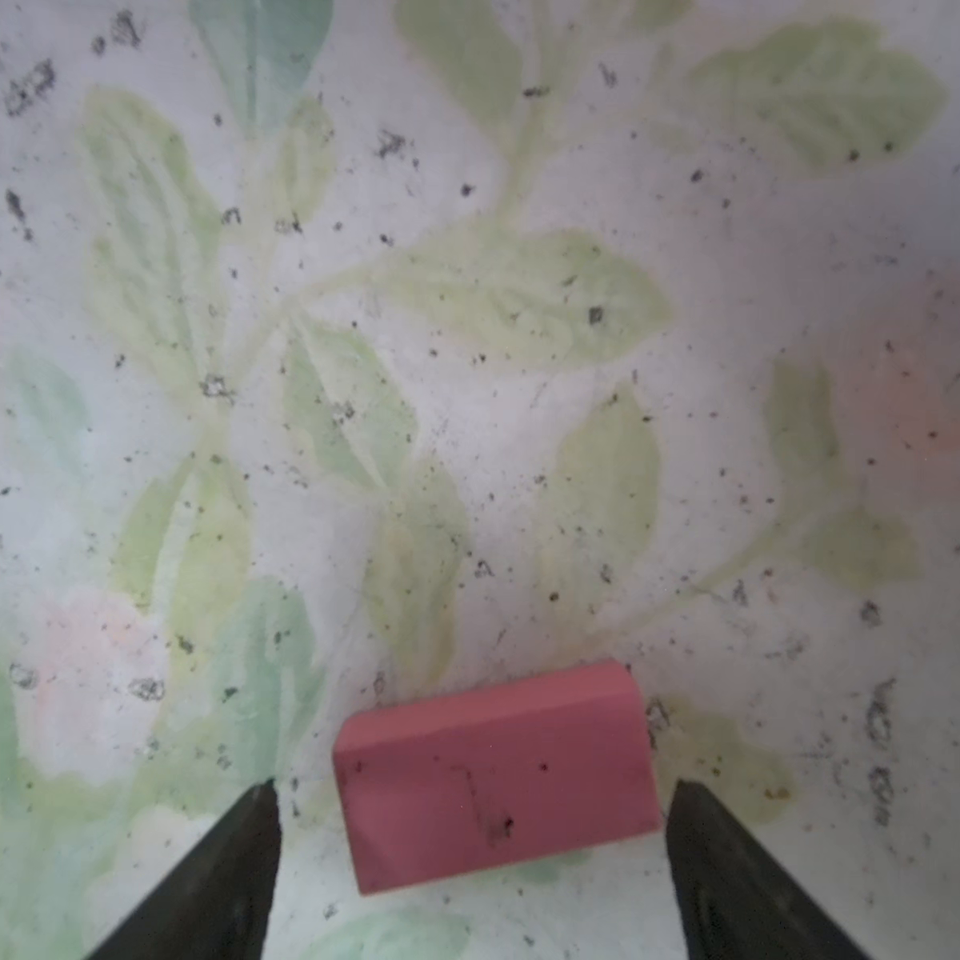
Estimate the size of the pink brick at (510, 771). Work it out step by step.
Actual span: about 5.9 cm
Opposite edges: (343, 807), (648, 743)
Apparent span = sqrt((648 - 343)^2 + (807 - 743)^2) = 312 px
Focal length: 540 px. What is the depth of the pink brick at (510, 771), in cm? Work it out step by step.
Distance = focal length * actual span / apparent span = 540 * 5.9 / 312 = 10.2 cm
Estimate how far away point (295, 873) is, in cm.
11.8
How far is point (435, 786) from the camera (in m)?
0.102
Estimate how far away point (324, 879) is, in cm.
11.8
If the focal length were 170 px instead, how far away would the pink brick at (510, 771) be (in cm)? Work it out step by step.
Distance = focal length * actual span / apparent span = 170 * 5.9 / 312 = 3.2 cm
